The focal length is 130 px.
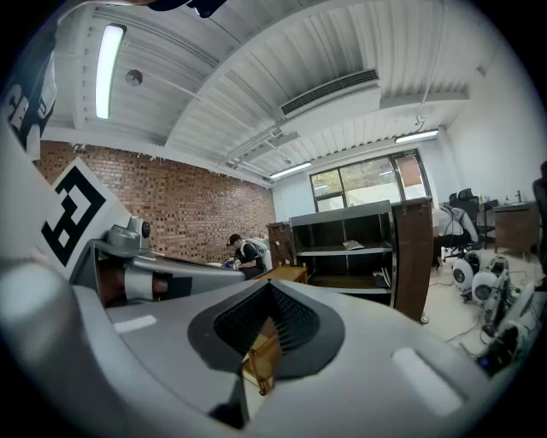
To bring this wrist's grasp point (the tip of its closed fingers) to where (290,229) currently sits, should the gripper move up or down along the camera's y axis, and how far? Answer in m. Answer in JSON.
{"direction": "down", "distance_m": 0.064}

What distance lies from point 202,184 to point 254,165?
138.0 cm

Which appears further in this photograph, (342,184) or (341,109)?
(342,184)

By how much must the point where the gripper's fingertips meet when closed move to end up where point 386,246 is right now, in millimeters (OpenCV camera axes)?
(792, 156, 579)

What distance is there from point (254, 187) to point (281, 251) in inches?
119.42

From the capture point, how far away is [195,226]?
2.213 metres

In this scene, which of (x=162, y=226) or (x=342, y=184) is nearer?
(x=162, y=226)

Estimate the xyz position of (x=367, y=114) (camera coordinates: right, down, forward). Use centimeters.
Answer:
(190.5, -200.9, 178.8)

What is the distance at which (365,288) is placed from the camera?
72.1cm

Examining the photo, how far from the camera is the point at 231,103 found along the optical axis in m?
1.541

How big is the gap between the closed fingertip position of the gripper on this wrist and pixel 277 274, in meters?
0.921

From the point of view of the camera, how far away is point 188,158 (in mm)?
2191

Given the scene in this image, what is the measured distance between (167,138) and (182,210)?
1.394 meters

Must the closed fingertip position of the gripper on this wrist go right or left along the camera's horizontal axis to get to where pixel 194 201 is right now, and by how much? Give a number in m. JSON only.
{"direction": "left", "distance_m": 1.455}

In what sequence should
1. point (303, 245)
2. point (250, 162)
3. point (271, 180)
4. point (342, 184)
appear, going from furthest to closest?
point (271, 180) > point (342, 184) > point (250, 162) > point (303, 245)

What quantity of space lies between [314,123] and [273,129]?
0.712 metres

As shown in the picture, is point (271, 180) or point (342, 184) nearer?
point (342, 184)

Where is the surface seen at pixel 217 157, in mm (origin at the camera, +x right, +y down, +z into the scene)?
(-1266, -1385, 2799)

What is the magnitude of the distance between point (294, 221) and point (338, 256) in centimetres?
62.8

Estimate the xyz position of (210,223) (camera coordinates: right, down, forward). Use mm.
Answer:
(-1223, 160, 2489)

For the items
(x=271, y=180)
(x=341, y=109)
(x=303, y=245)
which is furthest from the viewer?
(x=271, y=180)

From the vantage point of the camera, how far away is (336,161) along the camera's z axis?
11.501 ft

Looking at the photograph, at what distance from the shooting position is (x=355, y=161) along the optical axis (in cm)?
334.4

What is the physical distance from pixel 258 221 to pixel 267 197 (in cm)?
103.7

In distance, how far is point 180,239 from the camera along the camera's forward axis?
1.942 meters

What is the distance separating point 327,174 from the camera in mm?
3874

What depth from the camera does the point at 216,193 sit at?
271.7 cm
